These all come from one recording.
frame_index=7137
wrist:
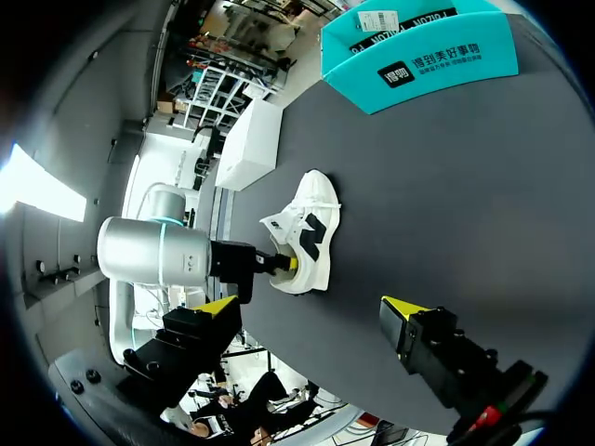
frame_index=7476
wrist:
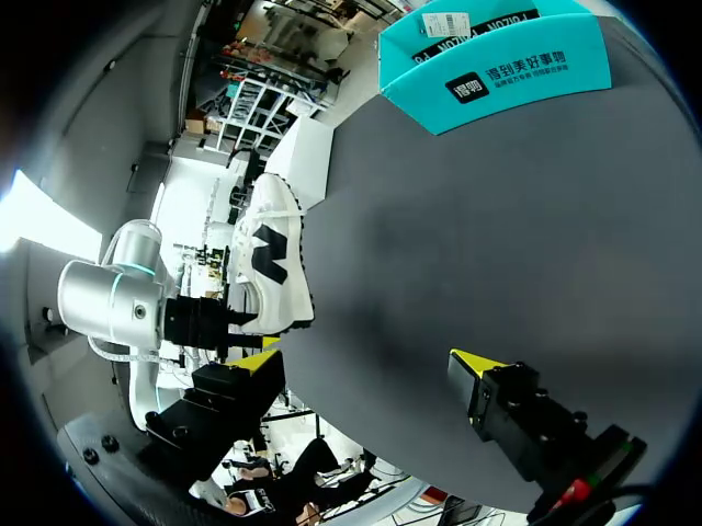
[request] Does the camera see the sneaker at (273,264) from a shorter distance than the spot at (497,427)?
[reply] no
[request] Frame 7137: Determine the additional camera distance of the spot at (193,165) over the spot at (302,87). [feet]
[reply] 5.9
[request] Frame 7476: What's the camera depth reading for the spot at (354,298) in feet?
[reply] 1.7
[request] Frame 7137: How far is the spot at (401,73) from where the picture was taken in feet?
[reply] 0.8
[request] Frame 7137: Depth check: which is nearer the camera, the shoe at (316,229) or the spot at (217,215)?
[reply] shoe at (316,229)
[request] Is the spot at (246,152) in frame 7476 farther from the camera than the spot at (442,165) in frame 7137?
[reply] yes
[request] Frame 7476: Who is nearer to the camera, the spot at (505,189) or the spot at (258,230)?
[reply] spot at (505,189)
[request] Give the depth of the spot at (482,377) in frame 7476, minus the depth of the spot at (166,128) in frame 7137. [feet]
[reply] -11.3
